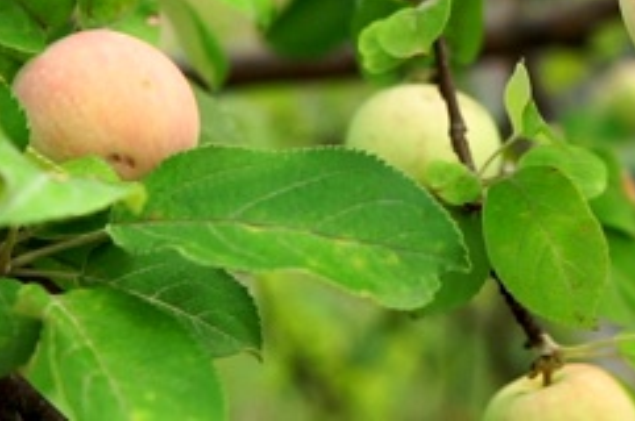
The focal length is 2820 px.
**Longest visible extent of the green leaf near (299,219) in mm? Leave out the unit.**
87

